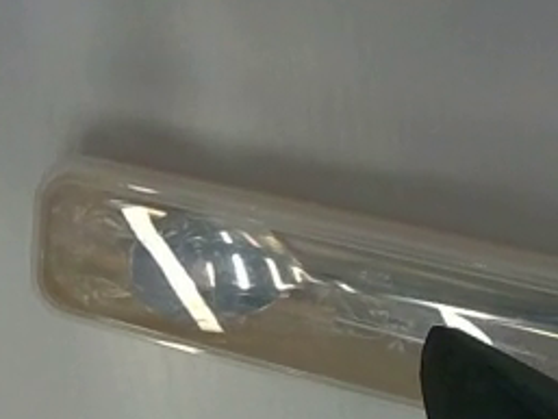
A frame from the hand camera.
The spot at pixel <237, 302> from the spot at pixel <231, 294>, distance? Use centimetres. 0.3
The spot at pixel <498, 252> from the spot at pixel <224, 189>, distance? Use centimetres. 7.7
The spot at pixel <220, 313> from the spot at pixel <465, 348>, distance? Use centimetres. 12.5
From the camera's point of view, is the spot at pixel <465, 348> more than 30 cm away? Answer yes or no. no
